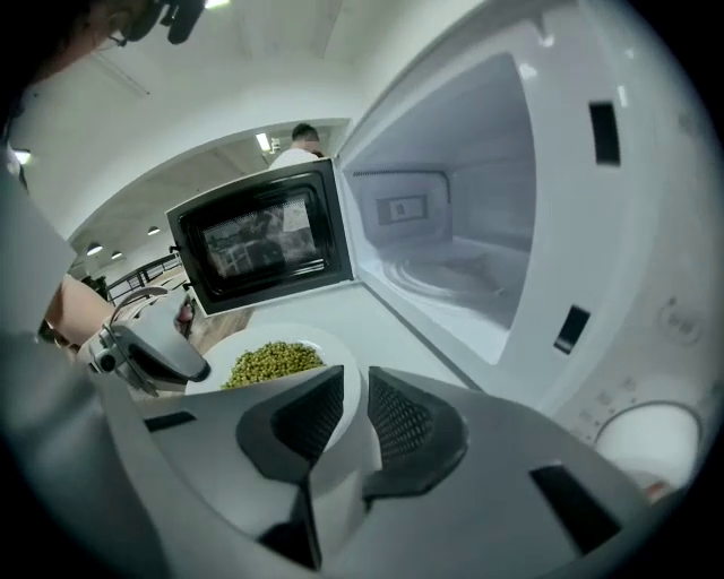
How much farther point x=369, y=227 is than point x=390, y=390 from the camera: 0.257 metres.
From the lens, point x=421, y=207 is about 0.378 metres away.
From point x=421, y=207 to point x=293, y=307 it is 0.366 metres.
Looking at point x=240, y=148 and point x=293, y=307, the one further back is point x=240, y=148.
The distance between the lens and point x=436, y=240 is 0.398 metres.
